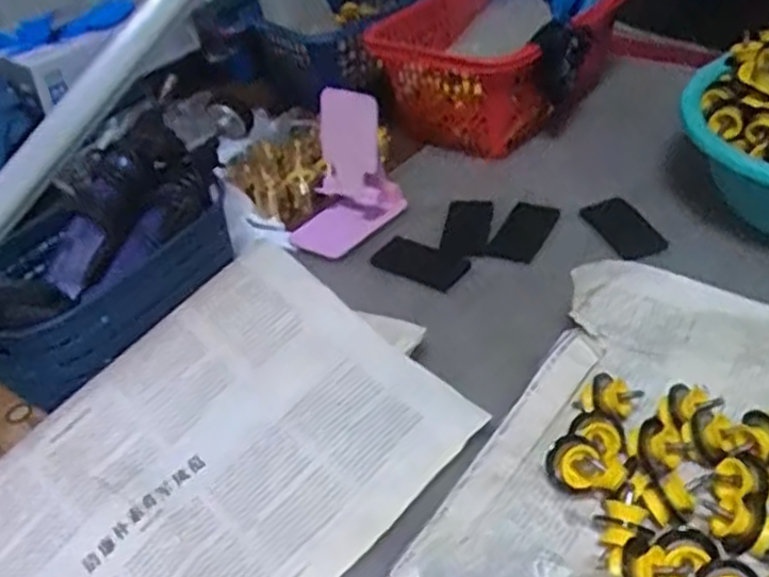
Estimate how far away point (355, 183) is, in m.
0.659
